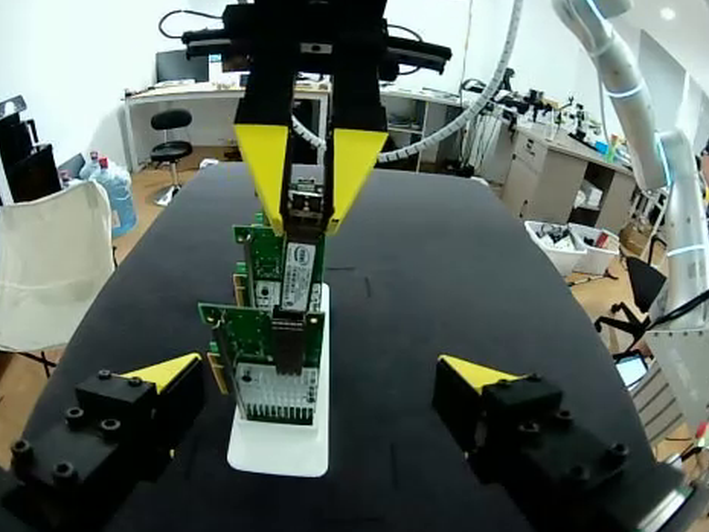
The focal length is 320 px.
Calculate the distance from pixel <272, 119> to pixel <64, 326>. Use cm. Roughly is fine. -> 105 cm
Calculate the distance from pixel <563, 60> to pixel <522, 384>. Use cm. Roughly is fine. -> 367 cm
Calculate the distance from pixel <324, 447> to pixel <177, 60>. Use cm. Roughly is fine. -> 339 cm
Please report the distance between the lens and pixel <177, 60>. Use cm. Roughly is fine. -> 228 cm
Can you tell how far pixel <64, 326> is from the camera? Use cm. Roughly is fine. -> 69 cm
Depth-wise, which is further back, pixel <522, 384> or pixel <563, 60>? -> pixel <563, 60>
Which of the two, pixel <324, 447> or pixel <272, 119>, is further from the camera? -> pixel <324, 447>
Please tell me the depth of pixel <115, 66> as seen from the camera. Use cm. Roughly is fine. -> 169 cm
